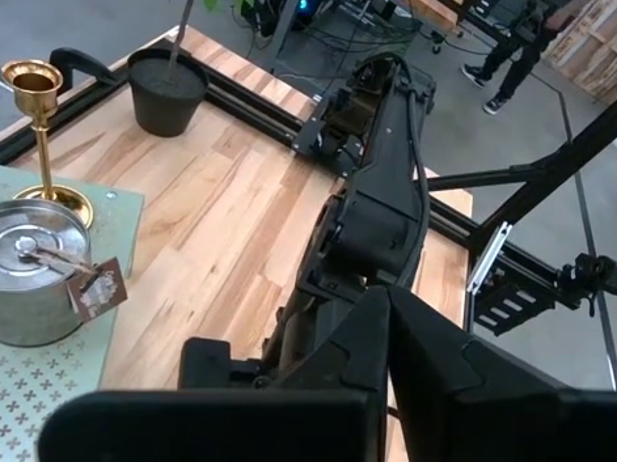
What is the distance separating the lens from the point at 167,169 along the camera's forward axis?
2.458ft

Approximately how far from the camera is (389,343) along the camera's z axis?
8.2 cm

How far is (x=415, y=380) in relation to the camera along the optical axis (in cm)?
7.5

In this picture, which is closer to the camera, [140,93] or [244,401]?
[244,401]

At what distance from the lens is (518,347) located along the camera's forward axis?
1991mm

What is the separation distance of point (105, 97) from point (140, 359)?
46.4 centimetres

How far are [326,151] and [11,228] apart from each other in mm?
606

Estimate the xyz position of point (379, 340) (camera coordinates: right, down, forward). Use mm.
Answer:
(13, 19, 74)

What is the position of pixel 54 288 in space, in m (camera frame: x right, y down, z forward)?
(-0.169, 0.039, 0.300)

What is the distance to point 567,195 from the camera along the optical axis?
3.199 m

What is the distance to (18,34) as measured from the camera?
1926 mm

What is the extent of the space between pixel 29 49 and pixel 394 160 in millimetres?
2094

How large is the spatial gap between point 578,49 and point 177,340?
204.96 inches

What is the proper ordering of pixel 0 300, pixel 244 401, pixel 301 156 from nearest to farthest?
pixel 244 401
pixel 0 300
pixel 301 156

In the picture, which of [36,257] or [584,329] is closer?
[36,257]

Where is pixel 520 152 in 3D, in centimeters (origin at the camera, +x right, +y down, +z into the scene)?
(166.0, -61.6, 316.5)

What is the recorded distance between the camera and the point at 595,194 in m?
3.382

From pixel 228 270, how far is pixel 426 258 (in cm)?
39.5

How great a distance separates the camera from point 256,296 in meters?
0.652

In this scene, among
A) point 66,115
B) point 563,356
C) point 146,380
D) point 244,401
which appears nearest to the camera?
point 244,401

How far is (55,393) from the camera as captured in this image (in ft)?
1.104

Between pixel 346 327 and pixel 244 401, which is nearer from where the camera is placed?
pixel 244 401
